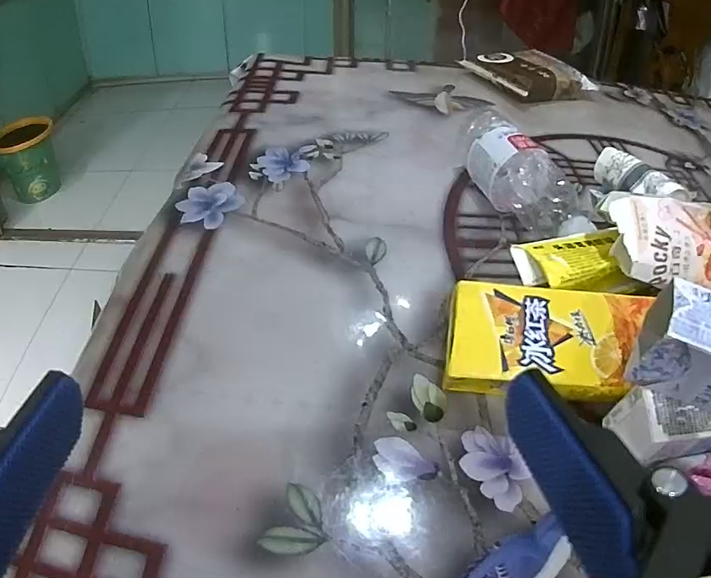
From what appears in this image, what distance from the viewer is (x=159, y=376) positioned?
297mm

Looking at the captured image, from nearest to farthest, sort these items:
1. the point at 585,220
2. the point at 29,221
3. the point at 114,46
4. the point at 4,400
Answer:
the point at 585,220
the point at 4,400
the point at 29,221
the point at 114,46

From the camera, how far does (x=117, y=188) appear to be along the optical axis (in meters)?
1.756

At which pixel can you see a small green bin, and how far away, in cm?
(27,160), 156.8 cm

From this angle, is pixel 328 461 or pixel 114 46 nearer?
pixel 328 461

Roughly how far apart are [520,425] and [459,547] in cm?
15.4

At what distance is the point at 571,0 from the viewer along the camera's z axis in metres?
0.988

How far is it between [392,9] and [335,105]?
720 mm

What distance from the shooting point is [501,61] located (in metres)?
0.649

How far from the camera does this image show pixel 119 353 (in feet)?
1.003

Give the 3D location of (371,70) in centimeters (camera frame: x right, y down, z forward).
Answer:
(2.7, -30.1, 67.4)

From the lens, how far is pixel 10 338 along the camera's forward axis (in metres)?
1.217

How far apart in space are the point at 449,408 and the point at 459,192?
8.91 inches

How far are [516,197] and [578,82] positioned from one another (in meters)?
0.347

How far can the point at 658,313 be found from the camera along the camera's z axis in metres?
0.215

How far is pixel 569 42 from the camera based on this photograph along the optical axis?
3.568ft

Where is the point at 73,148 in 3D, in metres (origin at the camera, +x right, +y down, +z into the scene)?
(-1.236, -0.600, 1.982)

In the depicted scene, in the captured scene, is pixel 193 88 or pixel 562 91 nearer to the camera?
pixel 562 91
